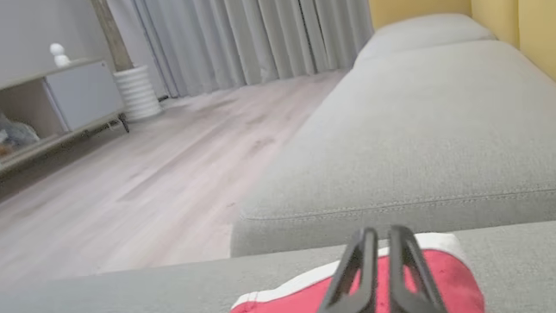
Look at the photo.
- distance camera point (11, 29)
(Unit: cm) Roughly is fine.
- It's roughly 290 cm from the lens.
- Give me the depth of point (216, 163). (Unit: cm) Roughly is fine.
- It's 200 cm away.
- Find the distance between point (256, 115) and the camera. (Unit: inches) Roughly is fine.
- I'd say 108 in.
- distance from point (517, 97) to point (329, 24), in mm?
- 3006 mm or so.
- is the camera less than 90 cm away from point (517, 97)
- yep
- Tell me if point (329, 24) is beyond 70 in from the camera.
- yep
